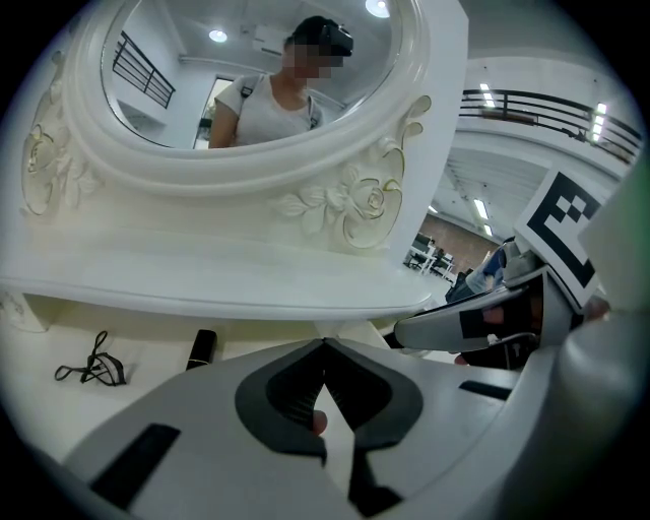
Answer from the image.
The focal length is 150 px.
pixel (408, 361) z distance from camera: 6.5 centimeters
pixel (451, 268) z-depth: 373.3 centimeters
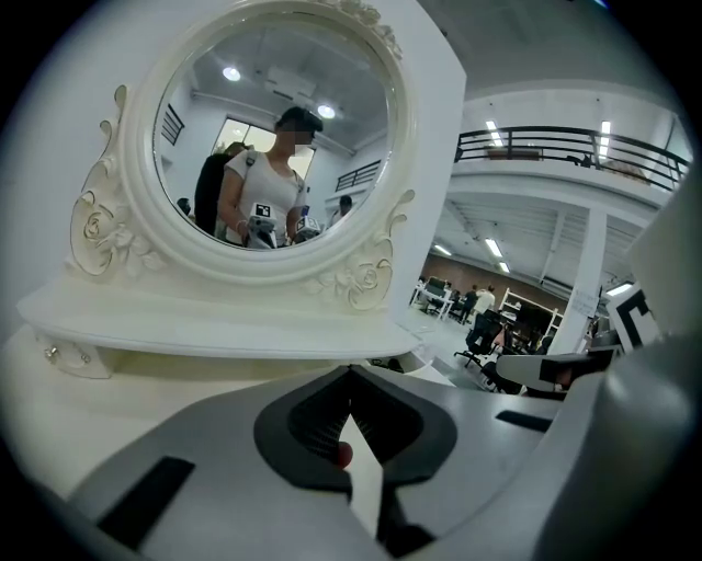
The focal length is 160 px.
pixel (330, 322) z distance from camera: 32.0 centimeters
pixel (500, 253) z-depth: 331.9 centimeters
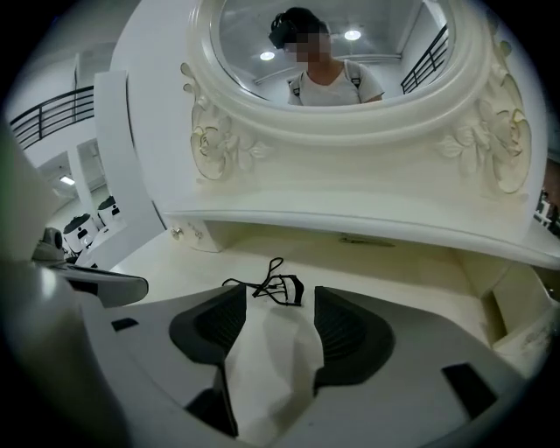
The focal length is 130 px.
pixel (268, 208) z distance from camera: 11.3 centimeters
pixel (178, 165) z-depth: 34.4 centimeters
